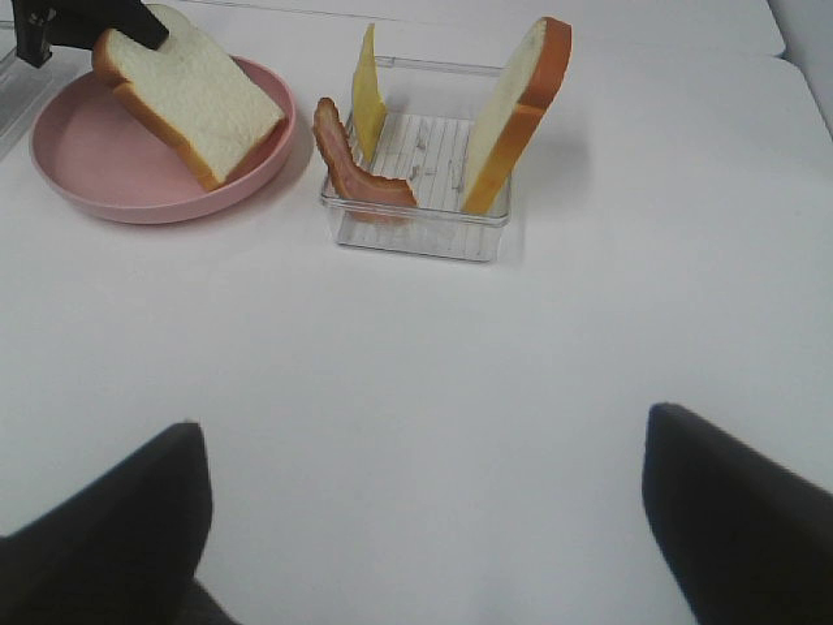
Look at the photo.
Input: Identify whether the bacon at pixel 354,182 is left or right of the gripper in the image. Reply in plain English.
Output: For alignment with the bacon at pixel 354,182, the direction of travel is left.
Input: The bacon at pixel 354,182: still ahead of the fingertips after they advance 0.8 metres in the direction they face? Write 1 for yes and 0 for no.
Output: 0
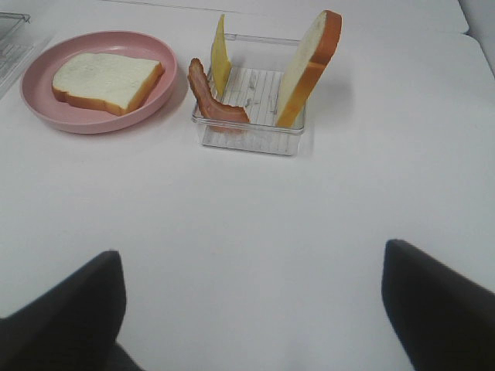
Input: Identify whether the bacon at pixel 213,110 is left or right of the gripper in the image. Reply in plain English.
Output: For alignment with the bacon at pixel 213,110, the direction of travel is left.
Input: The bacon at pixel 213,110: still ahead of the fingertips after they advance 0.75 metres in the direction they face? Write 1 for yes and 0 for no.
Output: 0
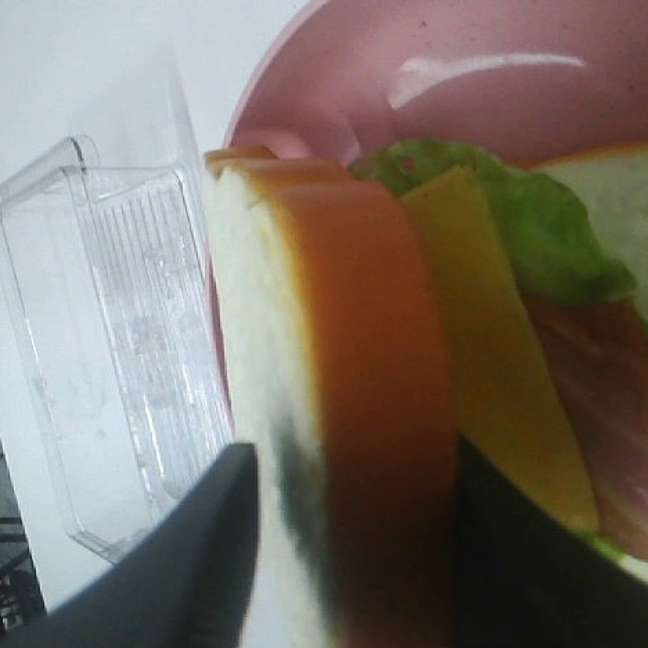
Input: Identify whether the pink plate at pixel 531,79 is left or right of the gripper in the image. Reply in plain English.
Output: For alignment with the pink plate at pixel 531,79, the direction of travel is right.
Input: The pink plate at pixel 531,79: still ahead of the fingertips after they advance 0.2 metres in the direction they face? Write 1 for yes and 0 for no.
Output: 0
